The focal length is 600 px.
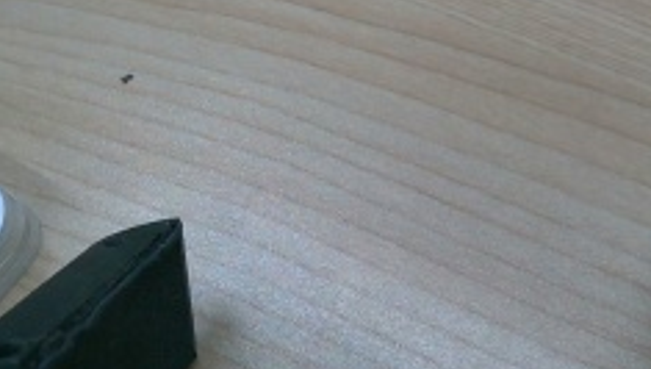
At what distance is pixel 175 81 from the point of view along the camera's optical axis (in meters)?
0.130

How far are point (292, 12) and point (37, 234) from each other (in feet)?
0.223

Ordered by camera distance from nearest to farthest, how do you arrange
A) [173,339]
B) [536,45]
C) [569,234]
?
[173,339], [569,234], [536,45]

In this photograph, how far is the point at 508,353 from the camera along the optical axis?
94mm

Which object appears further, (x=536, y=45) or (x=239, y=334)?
(x=536, y=45)

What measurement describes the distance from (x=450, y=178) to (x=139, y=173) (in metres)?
0.059

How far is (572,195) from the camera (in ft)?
0.349

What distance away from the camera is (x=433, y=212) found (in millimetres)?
108

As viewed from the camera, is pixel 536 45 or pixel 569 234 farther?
pixel 536 45

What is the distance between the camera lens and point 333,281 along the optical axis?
10.4 centimetres

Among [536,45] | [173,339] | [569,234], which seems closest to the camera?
[173,339]

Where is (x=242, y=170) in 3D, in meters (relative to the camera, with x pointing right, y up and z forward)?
(-0.015, 0.003, 0.117)

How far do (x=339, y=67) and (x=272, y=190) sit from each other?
0.101 ft

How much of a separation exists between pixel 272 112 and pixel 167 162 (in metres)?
0.022

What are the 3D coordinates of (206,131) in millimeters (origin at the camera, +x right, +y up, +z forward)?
(-23, 10, 123)

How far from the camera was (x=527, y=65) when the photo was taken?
122 millimetres

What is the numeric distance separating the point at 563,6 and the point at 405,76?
0.132 feet

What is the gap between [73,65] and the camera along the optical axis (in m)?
0.135

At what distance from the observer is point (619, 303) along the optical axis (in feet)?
0.314

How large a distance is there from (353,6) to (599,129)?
0.195 ft

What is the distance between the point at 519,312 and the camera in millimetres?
97

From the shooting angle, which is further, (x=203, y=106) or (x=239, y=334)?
(x=203, y=106)

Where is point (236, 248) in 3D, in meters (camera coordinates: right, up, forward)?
(-0.015, -0.011, 0.109)
